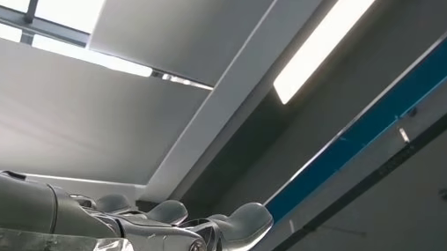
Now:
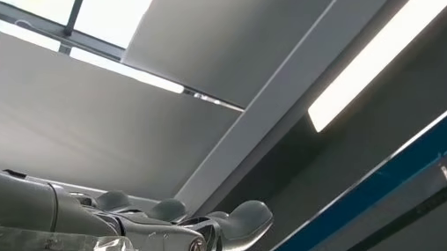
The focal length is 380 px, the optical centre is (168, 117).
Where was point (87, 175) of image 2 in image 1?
[60, 165]
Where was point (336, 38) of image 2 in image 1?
[297, 11]
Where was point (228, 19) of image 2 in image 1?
out of view
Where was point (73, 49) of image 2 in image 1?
[35, 37]
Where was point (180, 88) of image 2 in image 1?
[148, 71]
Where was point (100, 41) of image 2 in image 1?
[63, 27]
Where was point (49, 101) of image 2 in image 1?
[15, 92]
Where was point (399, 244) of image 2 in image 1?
[365, 205]
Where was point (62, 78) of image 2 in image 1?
[26, 68]
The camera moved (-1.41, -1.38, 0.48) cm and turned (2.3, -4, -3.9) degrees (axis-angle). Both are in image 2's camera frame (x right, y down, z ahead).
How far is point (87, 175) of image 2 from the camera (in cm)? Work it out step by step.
Same point in image 1: (60, 165)
Lens distortion: small
Without the rotation = (60, 165) rotated by (-2.3, 4, 3.9) degrees = (84, 173)
Parallax in x = 84 - 87 = -3 px, too small to triangulate
Estimated depth ≈ 237.3 cm
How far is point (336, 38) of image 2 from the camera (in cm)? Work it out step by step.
Same point in image 1: (297, 11)
Lens distortion: small
Without the rotation = (297, 11) rotated by (-2.3, 4, 3.9) degrees = (332, 35)
Parallax in x = 332 - 336 = -4 px, too small to triangulate
Estimated depth ≈ 180.2 cm
